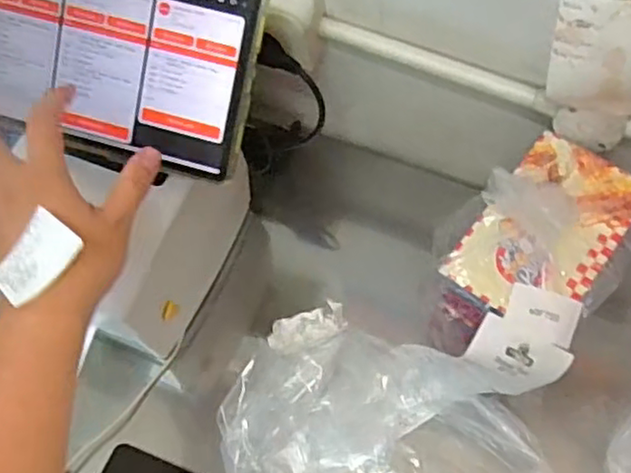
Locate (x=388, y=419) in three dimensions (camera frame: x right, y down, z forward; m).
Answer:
(0.070, 0.173, 0.602)

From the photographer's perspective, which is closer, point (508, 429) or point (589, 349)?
point (508, 429)

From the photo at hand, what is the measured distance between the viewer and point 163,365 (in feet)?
2.24

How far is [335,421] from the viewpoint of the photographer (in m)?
0.59

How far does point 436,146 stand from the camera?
2.476 ft

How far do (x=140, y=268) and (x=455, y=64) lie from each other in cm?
34.1

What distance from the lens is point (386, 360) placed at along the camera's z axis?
620 millimetres

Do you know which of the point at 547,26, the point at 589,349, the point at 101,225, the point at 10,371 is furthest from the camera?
the point at 589,349

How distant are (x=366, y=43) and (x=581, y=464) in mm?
458

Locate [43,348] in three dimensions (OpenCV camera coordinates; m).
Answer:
(-0.167, 0.070, 0.413)

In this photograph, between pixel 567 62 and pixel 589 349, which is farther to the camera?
pixel 589 349

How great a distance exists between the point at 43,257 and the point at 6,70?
218mm

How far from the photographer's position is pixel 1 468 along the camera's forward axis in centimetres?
37.1

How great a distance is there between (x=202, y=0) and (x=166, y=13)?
32 millimetres

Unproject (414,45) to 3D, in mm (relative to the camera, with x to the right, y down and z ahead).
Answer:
(95, -179, 614)

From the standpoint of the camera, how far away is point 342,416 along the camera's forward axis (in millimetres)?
591

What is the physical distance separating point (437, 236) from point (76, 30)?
363 mm

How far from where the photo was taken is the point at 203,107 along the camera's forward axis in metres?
0.54

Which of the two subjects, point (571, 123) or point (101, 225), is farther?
point (571, 123)

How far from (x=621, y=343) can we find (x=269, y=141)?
464mm

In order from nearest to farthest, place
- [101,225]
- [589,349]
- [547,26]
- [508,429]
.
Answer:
1. [101,225]
2. [547,26]
3. [508,429]
4. [589,349]

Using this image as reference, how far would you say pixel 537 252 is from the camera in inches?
20.99

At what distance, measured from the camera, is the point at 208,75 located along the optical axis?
533 mm
